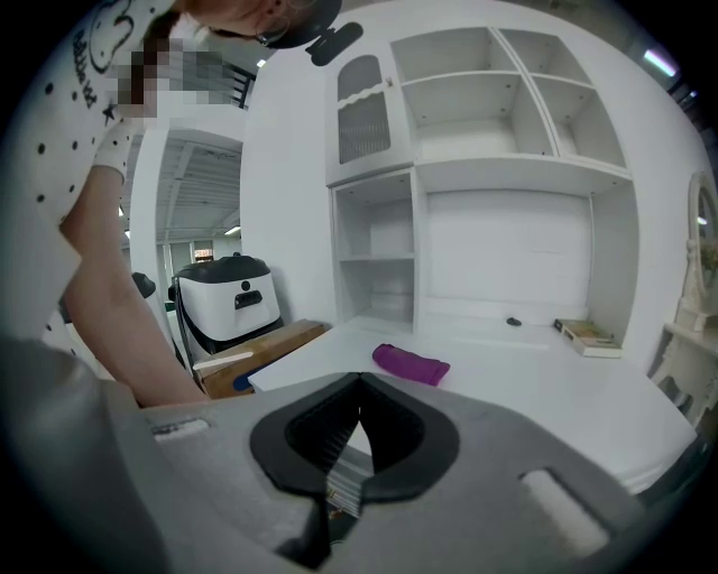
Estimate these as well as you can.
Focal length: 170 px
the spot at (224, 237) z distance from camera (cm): 464
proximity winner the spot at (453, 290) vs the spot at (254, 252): spot at (453, 290)
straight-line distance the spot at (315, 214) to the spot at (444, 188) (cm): 65
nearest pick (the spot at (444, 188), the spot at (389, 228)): spot at (444, 188)
